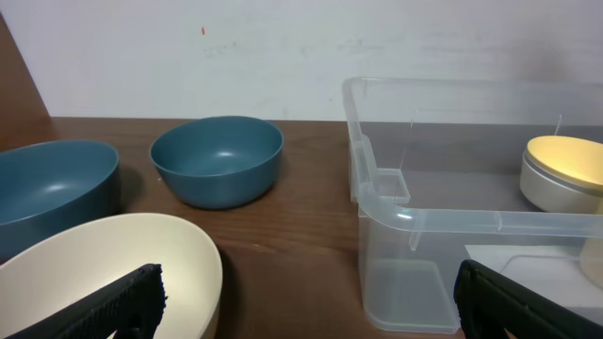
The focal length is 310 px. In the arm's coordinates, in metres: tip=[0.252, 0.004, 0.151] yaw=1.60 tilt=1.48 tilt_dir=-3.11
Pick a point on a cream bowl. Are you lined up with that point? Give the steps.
Cream bowl: pixel (105, 259)
Where the gripper would land if lowered vertically: below the picture
Error right in the picture ≈ -0.171 m
Error up in the picture ≈ 0.122 m
Picture right, in the arm's axes = (cos(yaw), sin(yaw)) = (cos(1.60), sin(1.60)) = (-0.029, 1.000)
Picture up, in the arm's axes = (-sin(yaw), cos(yaw)) = (-1.000, -0.029)
Move = error right × picture right + error up × picture up = -0.171 × (-0.029, 1.000) + 0.122 × (-1.000, -0.029) = (-0.117, -0.175) m
Target = tip + move = (0.252, 0.004) + (-0.117, -0.175) = (0.135, -0.171) m
Distance to move = √((-0.117)² + (-0.175)²) = 0.211 m
Lined up (within 0.02 m)? 0.211 ≥ 0.02, so no
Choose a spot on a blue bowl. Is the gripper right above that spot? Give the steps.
Blue bowl: pixel (219, 159)
Where the gripper would land if lowered vertically: below the picture
Error right in the picture ≈ -0.125 m
Error up in the picture ≈ 0.342 m
Picture right, in the arm's axes = (cos(yaw), sin(yaw)) = (cos(1.60), sin(1.60)) = (-0.029, 1.000)
Picture up, in the arm's axes = (-sin(yaw), cos(yaw)) = (-1.000, -0.029)
Move = error right × picture right + error up × picture up = -0.125 × (-0.029, 1.000) + 0.342 × (-1.000, -0.029) = (-0.338, -0.135) m
Target = tip + move = (0.252, 0.004) + (-0.338, -0.135) = (-0.086, -0.131) m
Distance to move = √((-0.338)² + (-0.135)²) = 0.364 m
Lined up (within 0.02 m)? 0.364 ≥ 0.02, so no
